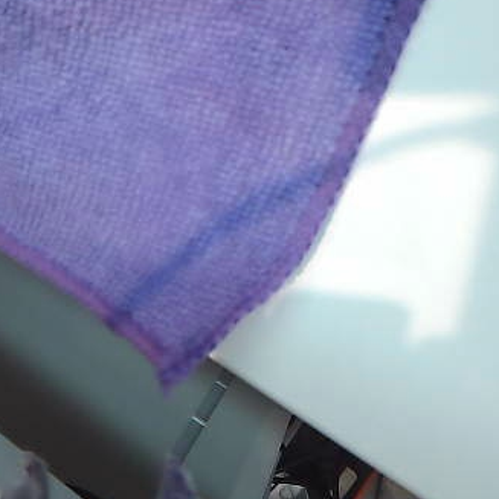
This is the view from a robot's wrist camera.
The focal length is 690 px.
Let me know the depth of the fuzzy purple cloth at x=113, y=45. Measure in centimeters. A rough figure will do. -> 15 centimetres
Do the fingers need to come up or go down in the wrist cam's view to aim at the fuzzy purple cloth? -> up
